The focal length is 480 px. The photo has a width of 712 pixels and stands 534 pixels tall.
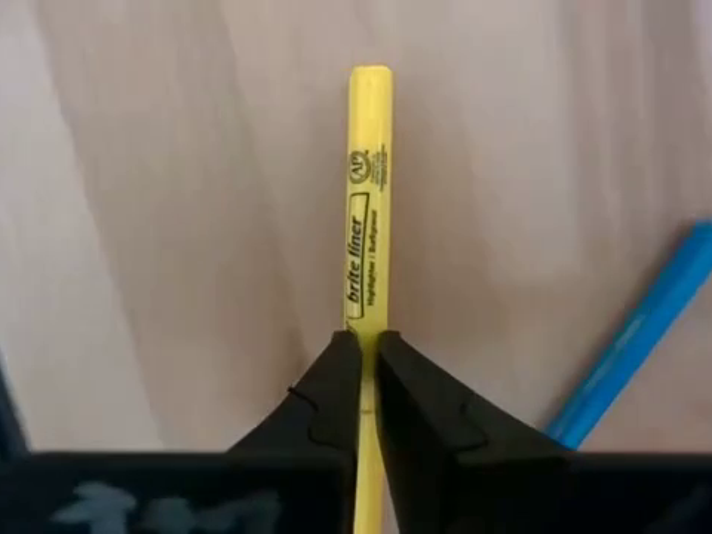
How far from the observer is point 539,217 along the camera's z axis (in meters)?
0.11

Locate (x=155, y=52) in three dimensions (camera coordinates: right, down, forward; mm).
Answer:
(-48, -51, 109)

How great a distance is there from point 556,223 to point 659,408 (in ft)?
0.16

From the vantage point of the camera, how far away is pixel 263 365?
0.12 metres

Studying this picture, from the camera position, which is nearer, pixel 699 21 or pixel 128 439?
pixel 699 21

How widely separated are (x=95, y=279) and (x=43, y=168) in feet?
0.10

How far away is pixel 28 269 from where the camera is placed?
124 millimetres

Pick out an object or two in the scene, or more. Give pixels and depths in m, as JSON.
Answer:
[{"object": "blue pen", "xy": [651, 330], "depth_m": 0.105}, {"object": "yellow pencil", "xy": [364, 244], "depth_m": 0.101}]

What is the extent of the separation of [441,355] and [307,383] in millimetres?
48

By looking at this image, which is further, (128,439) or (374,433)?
(128,439)

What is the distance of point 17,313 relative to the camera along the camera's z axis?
0.13 metres

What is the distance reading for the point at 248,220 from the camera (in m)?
0.11

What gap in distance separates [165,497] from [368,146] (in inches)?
3.11

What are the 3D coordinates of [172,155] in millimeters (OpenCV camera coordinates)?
(-45, -27, 113)

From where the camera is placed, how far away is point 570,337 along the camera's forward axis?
0.11 m

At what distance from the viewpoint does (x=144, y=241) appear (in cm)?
11.9

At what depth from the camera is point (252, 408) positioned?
124mm
